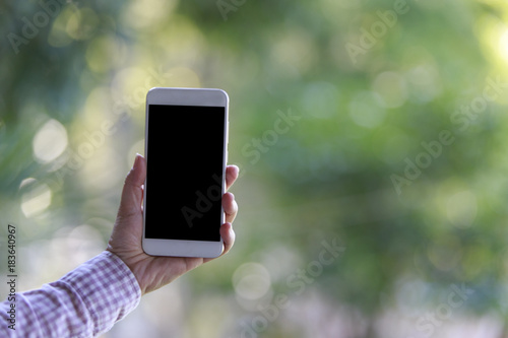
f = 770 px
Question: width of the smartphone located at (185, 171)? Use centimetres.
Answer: about 7.0 centimetres

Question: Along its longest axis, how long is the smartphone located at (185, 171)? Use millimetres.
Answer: about 151 millimetres

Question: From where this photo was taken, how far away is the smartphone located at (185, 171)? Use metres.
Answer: about 0.695 metres

